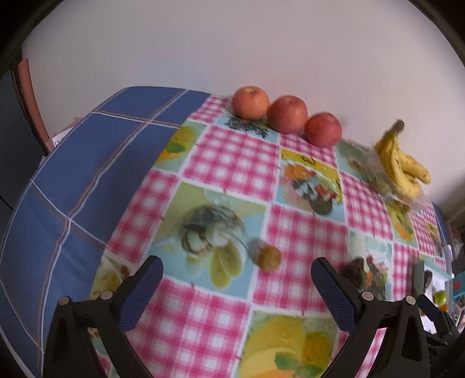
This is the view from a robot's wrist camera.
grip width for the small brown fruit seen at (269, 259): 24mm
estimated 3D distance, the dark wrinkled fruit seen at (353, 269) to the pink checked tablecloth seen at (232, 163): 209mm
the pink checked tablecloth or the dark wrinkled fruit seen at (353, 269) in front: the dark wrinkled fruit
